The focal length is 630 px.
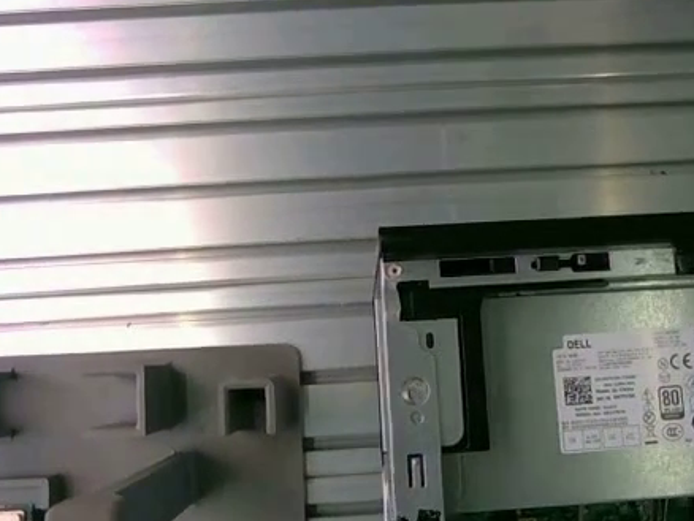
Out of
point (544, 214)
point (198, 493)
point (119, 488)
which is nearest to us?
point (119, 488)

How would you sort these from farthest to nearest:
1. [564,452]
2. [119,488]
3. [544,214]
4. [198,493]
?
[544,214]
[198,493]
[119,488]
[564,452]

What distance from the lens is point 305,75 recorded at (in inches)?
16.19

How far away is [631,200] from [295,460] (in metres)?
0.27

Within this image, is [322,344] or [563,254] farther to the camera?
[322,344]

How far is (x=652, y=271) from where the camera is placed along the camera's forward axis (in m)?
0.22

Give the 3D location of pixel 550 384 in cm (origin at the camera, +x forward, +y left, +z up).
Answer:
(22.0, -7.4, -4.5)

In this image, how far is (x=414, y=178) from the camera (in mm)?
398

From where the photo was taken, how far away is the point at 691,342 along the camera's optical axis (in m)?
0.22

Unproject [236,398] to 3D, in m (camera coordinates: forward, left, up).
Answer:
(0.351, 0.062, -0.078)

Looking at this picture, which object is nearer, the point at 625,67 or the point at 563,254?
the point at 563,254

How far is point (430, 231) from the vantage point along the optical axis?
21.8cm

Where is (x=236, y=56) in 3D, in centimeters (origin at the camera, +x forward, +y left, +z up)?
(41.4, 7.0, 13.0)

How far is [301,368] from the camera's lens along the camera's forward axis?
0.38 m

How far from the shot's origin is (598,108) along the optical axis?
1.319 ft

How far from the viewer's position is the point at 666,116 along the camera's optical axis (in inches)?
15.73

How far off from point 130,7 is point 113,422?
0.870ft

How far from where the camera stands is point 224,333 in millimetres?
386

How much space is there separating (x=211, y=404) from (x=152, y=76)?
21.1 centimetres

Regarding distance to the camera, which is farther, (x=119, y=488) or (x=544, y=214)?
(x=544, y=214)

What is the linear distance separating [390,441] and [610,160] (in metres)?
0.27

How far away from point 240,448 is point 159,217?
15.1 centimetres

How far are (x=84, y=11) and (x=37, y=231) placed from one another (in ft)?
0.48
